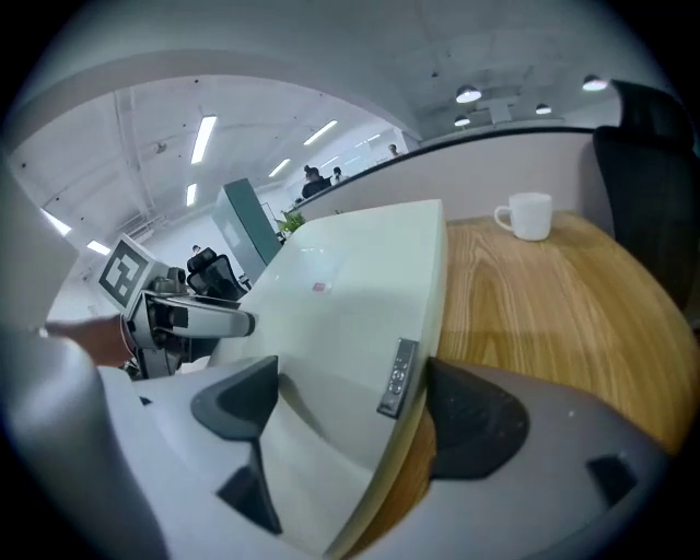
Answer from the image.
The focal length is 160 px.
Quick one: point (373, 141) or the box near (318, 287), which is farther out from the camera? It would be point (373, 141).
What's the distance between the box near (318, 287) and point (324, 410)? 81 millimetres or so.
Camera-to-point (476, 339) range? Its depth is about 164 millimetres.
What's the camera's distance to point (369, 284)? The depth is 106 millimetres.
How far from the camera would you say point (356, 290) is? The camera is 108 millimetres from point (356, 290).
